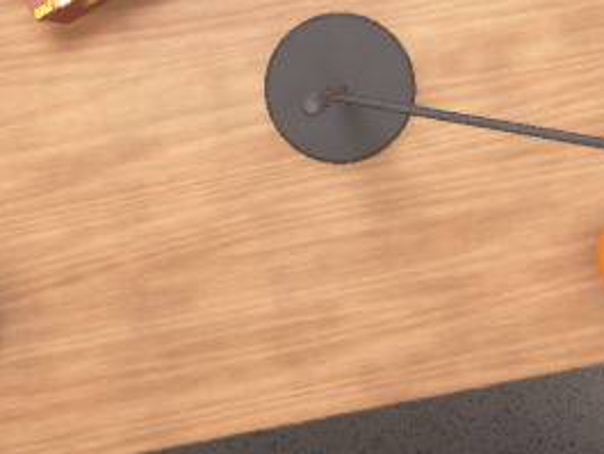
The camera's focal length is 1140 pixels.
Query: What's the camera depth reading for pixel (395, 131)? Tell me briefly.
Result: Close to 78.5cm.
Query: camera to pixel (365, 37) distance pls
Tell me briefly.
Result: About 77.7cm.
Query: Let me know the depth of pixel (349, 85). Tell me briefly.
Result: Roughly 78.3cm from the viewpoint.
Query: Distance of pixel (393, 44) relative to pixel (365, 37)? Tell me briefly.
Result: Just about 1.9cm.
